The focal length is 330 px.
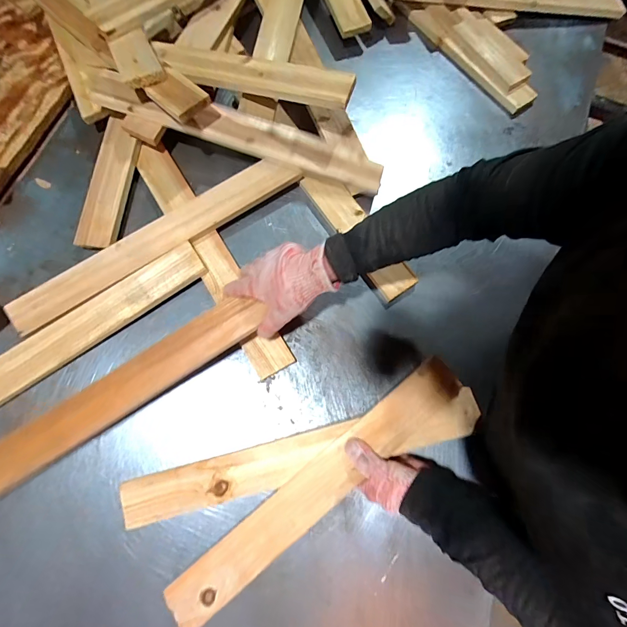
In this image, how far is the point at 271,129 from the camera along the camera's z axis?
54.2cm

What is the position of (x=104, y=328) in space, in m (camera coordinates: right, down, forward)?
(-0.307, 0.022, 0.481)

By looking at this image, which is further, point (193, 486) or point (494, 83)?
point (494, 83)

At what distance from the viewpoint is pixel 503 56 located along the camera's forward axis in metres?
0.637

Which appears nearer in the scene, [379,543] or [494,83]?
[379,543]

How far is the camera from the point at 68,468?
46.5 cm

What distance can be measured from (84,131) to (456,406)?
0.774 m

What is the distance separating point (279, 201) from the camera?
1.887 feet

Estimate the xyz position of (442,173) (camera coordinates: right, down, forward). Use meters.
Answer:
(0.242, -0.263, 0.615)

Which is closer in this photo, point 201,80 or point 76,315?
point 76,315

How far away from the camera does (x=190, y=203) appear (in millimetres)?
534

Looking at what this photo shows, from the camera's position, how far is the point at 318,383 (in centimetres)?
50.1

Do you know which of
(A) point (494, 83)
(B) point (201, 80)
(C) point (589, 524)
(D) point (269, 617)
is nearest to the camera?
(C) point (589, 524)

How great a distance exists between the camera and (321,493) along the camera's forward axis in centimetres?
42.7

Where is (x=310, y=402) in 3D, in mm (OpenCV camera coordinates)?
(-5, 134, 494)

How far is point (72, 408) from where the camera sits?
43.3 centimetres

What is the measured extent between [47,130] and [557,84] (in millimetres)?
972

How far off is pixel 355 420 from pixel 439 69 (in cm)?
70.8

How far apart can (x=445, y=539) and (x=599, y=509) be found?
0.705 ft

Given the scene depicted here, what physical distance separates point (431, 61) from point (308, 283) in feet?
1.978

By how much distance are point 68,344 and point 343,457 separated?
422 mm

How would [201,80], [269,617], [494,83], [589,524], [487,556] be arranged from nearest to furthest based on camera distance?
[589,524] < [487,556] < [269,617] < [201,80] < [494,83]

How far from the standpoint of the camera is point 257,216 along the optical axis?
22.21 inches
